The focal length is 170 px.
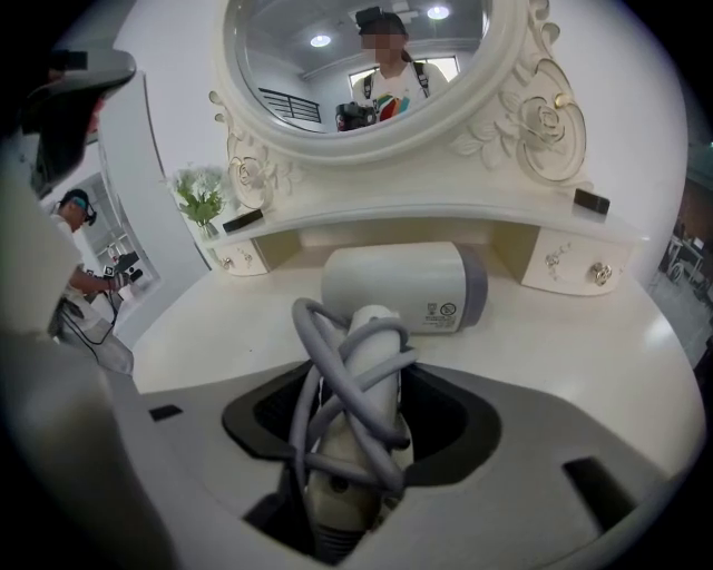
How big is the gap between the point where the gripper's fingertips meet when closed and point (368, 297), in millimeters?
47

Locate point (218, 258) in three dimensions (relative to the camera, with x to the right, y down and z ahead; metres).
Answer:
(-0.297, -0.047, 0.297)

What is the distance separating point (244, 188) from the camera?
1.011 feet

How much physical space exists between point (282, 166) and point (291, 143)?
0.06 m

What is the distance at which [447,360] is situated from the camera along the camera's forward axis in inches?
4.58

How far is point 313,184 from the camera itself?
272 mm

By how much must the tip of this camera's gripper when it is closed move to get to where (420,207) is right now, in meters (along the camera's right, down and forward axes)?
(0.063, -0.119, 0.033)

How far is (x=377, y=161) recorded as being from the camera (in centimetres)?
21.7

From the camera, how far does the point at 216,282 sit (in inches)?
13.25

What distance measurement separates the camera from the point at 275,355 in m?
0.15

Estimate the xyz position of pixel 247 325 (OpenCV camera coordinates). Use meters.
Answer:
(-0.146, 0.060, 0.196)

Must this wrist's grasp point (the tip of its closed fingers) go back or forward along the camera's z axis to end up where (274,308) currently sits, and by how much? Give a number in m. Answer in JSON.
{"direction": "forward", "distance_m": 0.106}

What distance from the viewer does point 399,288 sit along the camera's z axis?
12.1 centimetres

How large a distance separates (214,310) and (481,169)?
1.555ft

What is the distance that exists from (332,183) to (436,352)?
0.931 ft

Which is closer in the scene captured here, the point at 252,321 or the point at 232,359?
the point at 232,359

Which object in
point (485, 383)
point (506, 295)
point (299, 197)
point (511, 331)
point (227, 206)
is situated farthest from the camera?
point (227, 206)

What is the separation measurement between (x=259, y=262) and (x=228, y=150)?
27.9cm

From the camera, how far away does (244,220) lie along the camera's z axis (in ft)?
0.91

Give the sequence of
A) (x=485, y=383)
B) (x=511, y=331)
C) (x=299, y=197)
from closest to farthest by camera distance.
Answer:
(x=485, y=383)
(x=511, y=331)
(x=299, y=197)

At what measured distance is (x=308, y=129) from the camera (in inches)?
8.79

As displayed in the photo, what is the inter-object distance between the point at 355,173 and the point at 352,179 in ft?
0.04

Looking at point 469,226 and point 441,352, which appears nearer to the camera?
point 441,352

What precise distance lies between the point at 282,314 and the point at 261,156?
30.9cm

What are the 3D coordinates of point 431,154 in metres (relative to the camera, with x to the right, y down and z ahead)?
(0.100, -0.173, 0.187)

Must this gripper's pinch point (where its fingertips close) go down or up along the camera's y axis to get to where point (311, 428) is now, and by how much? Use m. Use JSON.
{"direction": "down", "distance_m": 0.024}

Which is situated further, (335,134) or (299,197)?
(299,197)
